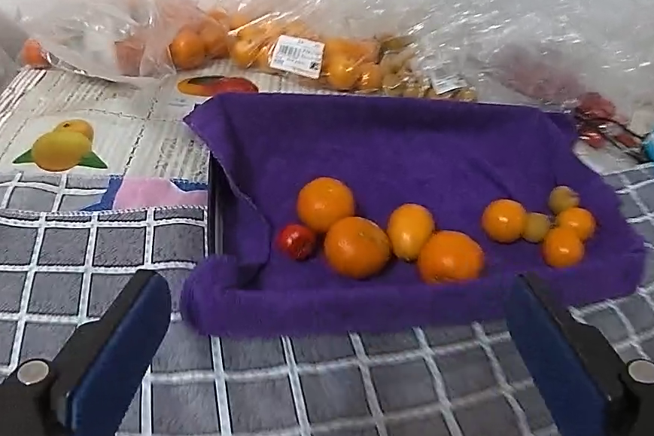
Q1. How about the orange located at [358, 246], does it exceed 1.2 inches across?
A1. Yes.

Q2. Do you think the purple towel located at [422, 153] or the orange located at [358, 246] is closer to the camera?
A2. orange

